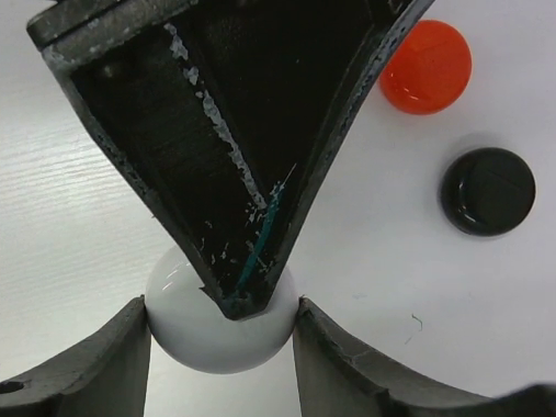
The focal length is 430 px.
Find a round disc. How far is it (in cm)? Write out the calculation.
Position in the image: (427, 67)
Edges: (403, 111), (456, 31)
Size in the image = √((456 − 403)² + (111 − 31)²) = 96 px
Real size ≈ 4.8 cm
Depth = focal length × real size / size in the image = 430 × 4.8 / 96 = 21.5 cm
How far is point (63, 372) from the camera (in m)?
0.083
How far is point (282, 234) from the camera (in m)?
0.107
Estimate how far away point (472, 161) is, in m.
0.228
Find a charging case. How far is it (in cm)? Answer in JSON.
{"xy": [191, 336], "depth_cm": 12.9}
